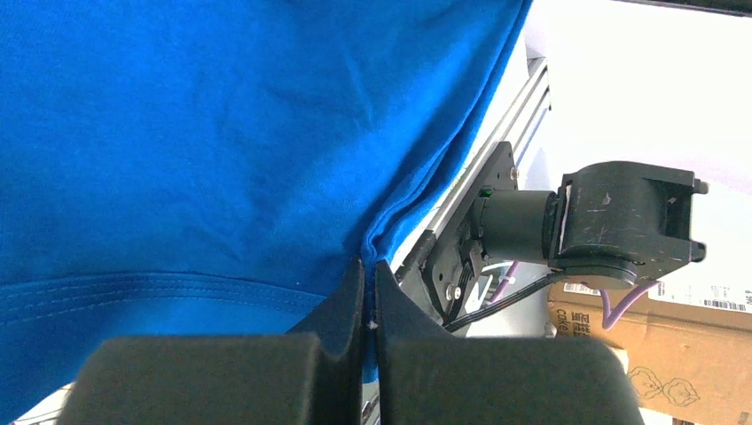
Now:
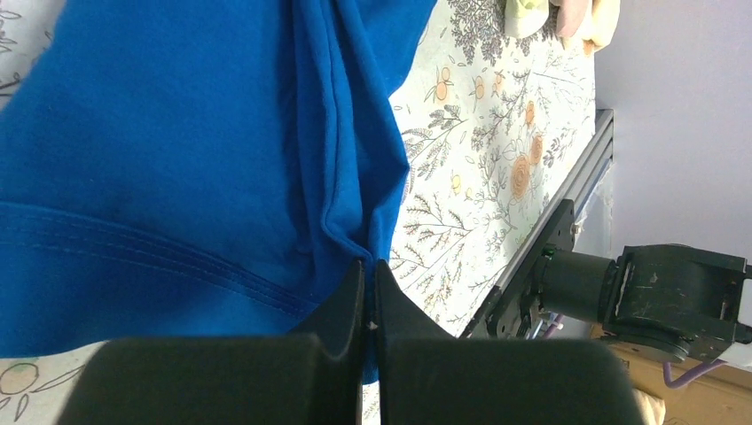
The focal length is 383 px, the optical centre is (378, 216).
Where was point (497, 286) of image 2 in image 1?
[430, 230]
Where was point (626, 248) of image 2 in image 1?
[565, 176]
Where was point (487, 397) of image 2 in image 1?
on the gripper
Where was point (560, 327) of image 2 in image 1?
[512, 281]
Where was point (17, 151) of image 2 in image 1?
out of view
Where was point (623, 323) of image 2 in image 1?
[570, 255]
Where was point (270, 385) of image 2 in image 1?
on the gripper
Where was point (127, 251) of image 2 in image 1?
moved
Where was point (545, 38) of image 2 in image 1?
out of view
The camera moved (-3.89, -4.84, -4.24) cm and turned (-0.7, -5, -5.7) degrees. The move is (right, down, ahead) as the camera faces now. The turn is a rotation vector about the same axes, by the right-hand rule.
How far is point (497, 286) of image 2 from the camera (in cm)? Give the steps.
In image 1: (430, 230)
Lens distortion: small
With the camera's turn undone = (430, 230) rotated by (0.7, 5, 5.7) degrees = (463, 232)
Parallax in y = 232 - 286 = -54 px
Pixels from centre = 232 - 216 = 16 px
Depth = (focal length · move down - pixels from centre · move ahead) / parallax = (383 · (-4.84) - 16 · (-4.24)) / (-54) = (-1853.72 - (-67.84)) / (-54) = -1785.88 / (-54) = 33.1 cm
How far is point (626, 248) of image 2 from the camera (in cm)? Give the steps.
In image 1: (565, 176)
Lens distortion: small
With the camera's turn undone = (565, 176) rotated by (0.7, 5, 5.7) degrees = (612, 191)
Parallax in y = 191 - 248 = -57 px
Pixels from centre = 191 - 216 = -25 px
Depth = (focal length · move down - pixels from centre · move ahead) / parallax = (383 · (-4.84) - (-25) · (-4.24)) / (-57) = (-1853.72 - 106) / (-57) = -1959.72 / (-57) = 34.4 cm
